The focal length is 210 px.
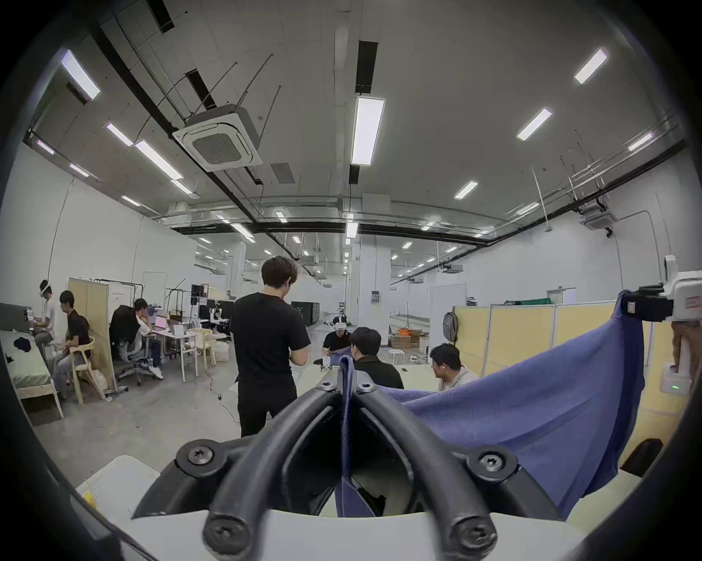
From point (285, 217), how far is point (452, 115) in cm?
540.3

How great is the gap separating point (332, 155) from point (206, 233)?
4875mm

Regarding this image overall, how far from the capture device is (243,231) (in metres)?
5.586

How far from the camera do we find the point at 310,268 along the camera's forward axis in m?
7.885

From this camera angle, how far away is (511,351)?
170.2cm

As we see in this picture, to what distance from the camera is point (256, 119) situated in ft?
10.986

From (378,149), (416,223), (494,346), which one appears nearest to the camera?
(494,346)

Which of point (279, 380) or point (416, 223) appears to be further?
point (416, 223)

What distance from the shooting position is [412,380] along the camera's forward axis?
7.375 ft

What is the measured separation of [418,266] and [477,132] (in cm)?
547.0

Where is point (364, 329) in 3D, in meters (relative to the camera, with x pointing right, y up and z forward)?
(0.090, -0.326, 1.375)

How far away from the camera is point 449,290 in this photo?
340.6cm

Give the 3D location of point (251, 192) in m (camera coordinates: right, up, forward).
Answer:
(-3.543, 3.164, 6.413)

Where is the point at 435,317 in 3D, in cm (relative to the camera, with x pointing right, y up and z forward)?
(156.2, -67.5, 363.8)

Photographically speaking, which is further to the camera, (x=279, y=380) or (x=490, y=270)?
(x=490, y=270)

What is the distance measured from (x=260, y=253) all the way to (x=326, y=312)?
338.2cm

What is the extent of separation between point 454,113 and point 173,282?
7.800 meters

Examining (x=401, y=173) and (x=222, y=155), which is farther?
(x=401, y=173)

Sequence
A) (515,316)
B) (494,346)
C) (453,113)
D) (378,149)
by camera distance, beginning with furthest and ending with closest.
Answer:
(378,149) → (453,113) → (494,346) → (515,316)

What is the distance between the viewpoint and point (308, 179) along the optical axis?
5.878 metres

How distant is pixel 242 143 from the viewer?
2007 mm

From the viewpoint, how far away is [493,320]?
212.2 centimetres

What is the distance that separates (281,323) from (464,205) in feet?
26.079
